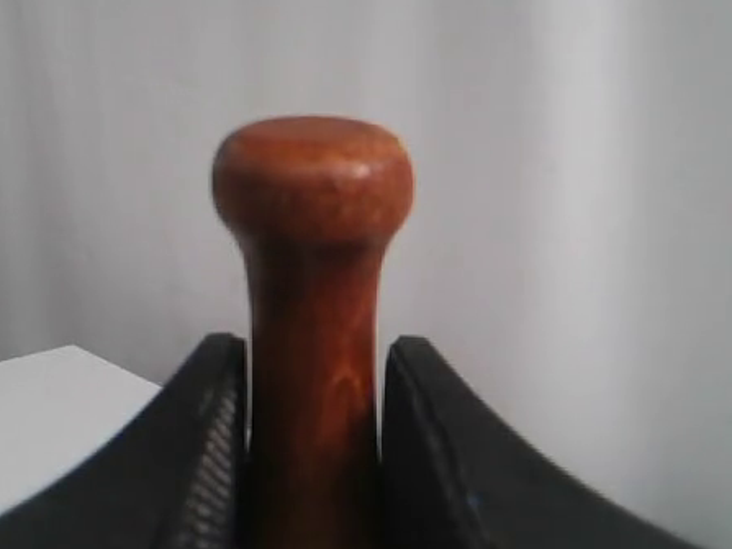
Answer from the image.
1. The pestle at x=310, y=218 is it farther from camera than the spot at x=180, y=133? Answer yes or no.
No.
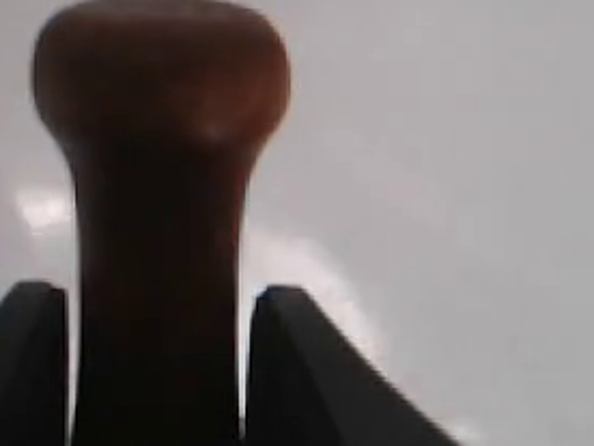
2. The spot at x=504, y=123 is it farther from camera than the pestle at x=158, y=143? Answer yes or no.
Yes.
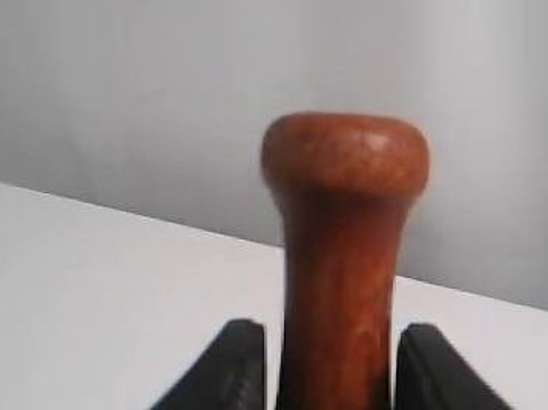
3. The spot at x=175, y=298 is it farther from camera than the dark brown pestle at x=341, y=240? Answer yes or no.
Yes.
